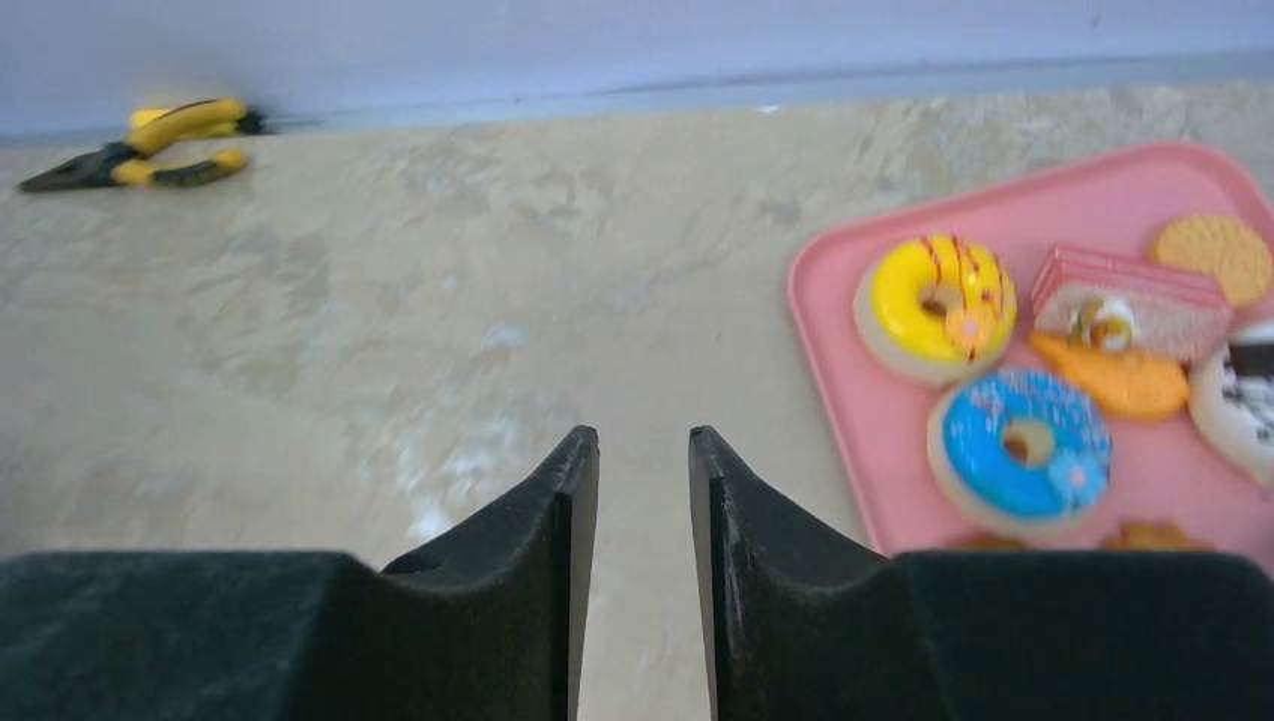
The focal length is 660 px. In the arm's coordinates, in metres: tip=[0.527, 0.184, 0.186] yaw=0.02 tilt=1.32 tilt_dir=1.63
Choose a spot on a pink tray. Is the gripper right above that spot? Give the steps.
Pink tray: pixel (1098, 203)
Spot straight below the gripper: (707, 548)
Offset right in the image: about 0.199 m
Offset up in the image: about 0.156 m
Image right, in the arm's axes = (cos(yaw), sin(yaw)) = (cos(0.02), sin(0.02)) = (1.000, 0.020)
Image up, in the arm's axes = (-sin(yaw), cos(yaw)) = (-0.020, 1.000)
Move = offset right * image right + offset up * image up = 0.199 * (1.000, 0.020) + 0.156 * (-0.020, 1.000) = (0.196, 0.160) m
Goal = tip + move = (0.527, 0.184) + (0.196, 0.160) = (0.723, 0.344) m
Length of the move = sqrt(0.196^2 + 0.160^2) = 0.253 m
Lined up (within 0.02 m)? 0.253 >= 0.02, so no
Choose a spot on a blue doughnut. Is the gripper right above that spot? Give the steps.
Blue doughnut: pixel (1046, 491)
Spot straight below the gripper: (707, 548)
Offset right in the image: about 0.134 m
Offset up in the image: about 0.011 m
Image right, in the arm's axes = (cos(yaw), sin(yaw)) = (cos(0.02), sin(0.02)) = (1.000, 0.020)
Image up, in the arm's axes = (-sin(yaw), cos(yaw)) = (-0.020, 1.000)
Move = offset right * image right + offset up * image up = 0.134 * (1.000, 0.020) + 0.011 * (-0.020, 1.000) = (0.134, 0.014) m
Goal = tip + move = (0.527, 0.184) + (0.134, 0.014) = (0.661, 0.198) m
Length of the move = sqrt(0.134^2 + 0.014^2) = 0.135 m
Lined up (within 0.02 m)? 0.135 >= 0.02, so no
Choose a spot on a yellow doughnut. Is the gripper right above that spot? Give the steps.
Yellow doughnut: pixel (935, 301)
Spot straight below the gripper: (707, 548)
Offset right in the image: about 0.108 m
Offset up in the image: about 0.098 m
Image right, in the arm's axes = (cos(yaw), sin(yaw)) = (cos(0.02), sin(0.02)) = (1.000, 0.020)
Image up, in the arm's axes = (-sin(yaw), cos(yaw)) = (-0.020, 1.000)
Move = offset right * image right + offset up * image up = 0.108 * (1.000, 0.020) + 0.098 * (-0.020, 1.000) = (0.106, 0.100) m
Goal = tip + move = (0.527, 0.184) + (0.106, 0.100) = (0.633, 0.284) m
Length of the move = sqrt(0.106^2 + 0.100^2) = 0.146 m
Lined up (within 0.02 m)? 0.146 >= 0.02, so no
